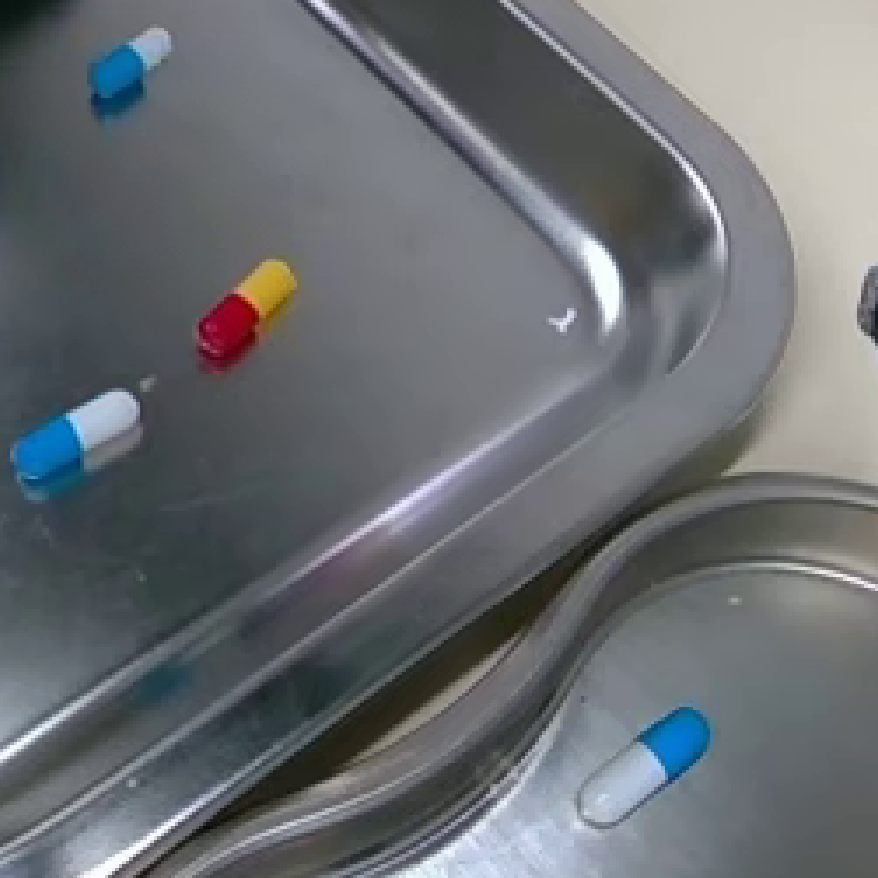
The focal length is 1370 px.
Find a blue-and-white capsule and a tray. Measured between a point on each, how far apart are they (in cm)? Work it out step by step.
Blue-and-white capsule: pixel (673, 743), depth ≈ 19.9 cm
Tray: pixel (540, 260), depth ≈ 25.9 cm
Difference across the image ≈ 7.1 cm
Depth difference = 25.9 - 19.9 = 6.0 cm
Total distance = sqrt(difference across the image^2 + depth difference^2) = sqrt(7.1^2 + 6.0^2) = 9.3 cm
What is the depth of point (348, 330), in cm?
24.9
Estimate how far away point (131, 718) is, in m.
0.201
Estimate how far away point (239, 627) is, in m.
0.214
